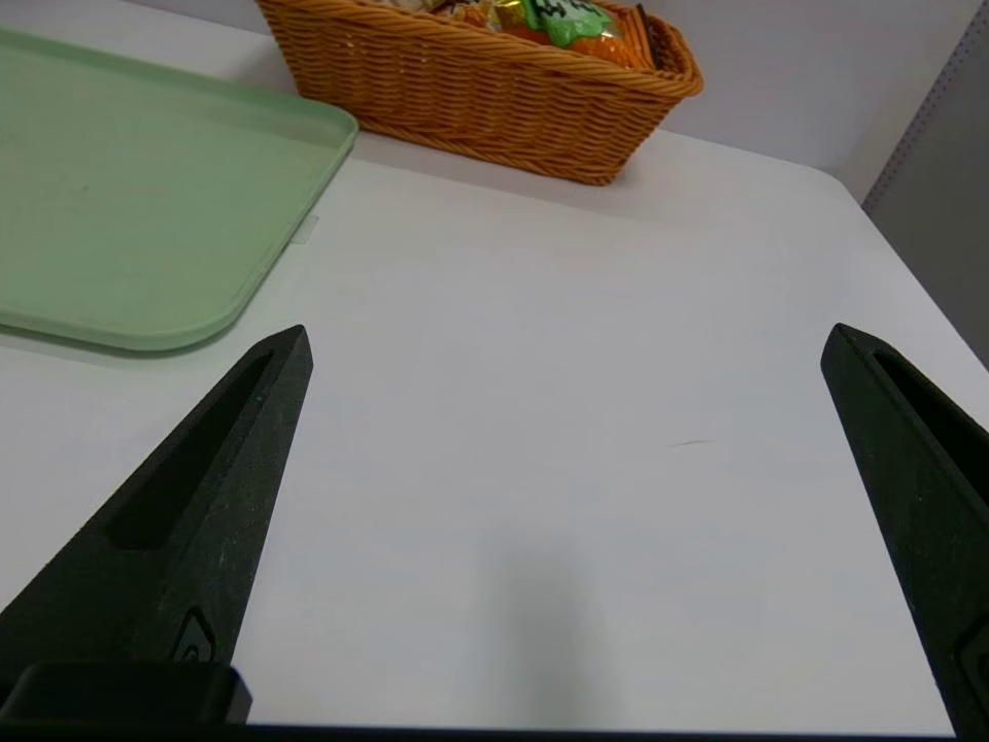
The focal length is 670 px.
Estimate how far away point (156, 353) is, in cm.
26.0
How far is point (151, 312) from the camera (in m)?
0.274
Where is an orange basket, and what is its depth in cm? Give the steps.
Location: (444, 83)
Endpoints: (295, 81), (677, 103)
Size in the image = sqrt((677 - 295)**2 + (103 - 81)**2) = 383 px
Real size ~ 24.9 cm
Distance = focal length * real size / size in the image = 670 * 24.9 / 383 = 43.6 cm
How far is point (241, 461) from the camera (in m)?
0.087
